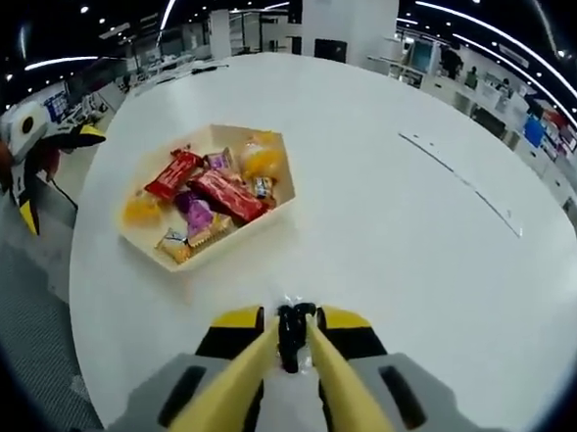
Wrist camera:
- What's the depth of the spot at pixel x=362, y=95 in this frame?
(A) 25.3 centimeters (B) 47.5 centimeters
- (B)
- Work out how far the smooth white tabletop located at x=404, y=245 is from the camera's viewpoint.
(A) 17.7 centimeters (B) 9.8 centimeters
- (A)
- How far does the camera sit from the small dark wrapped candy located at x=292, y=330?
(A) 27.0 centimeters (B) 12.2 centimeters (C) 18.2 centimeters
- (B)
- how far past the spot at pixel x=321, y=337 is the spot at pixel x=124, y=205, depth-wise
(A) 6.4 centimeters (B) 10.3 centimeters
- (B)
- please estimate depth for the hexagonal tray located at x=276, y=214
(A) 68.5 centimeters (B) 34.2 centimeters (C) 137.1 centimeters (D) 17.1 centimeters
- (D)
